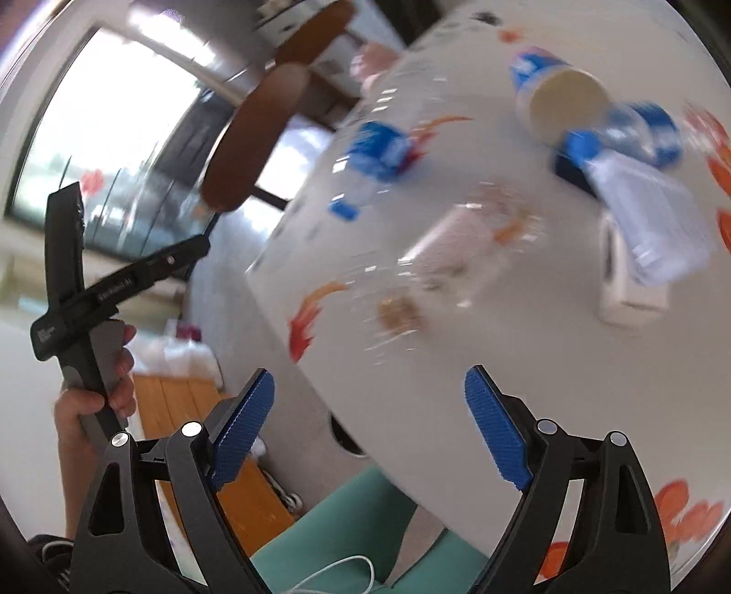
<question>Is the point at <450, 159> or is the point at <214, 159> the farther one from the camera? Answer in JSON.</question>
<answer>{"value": "point at <214, 159>"}</answer>
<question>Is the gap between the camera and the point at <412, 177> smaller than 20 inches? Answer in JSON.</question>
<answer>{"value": true}</answer>
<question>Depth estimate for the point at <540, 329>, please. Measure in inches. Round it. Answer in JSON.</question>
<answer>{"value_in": 7}</answer>
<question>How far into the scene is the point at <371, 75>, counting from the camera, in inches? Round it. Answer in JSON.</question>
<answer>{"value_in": 26}</answer>
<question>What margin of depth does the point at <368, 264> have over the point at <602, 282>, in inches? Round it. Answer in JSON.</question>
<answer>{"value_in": 5}</answer>
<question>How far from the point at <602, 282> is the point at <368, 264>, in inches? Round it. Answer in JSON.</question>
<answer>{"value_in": 8}</answer>
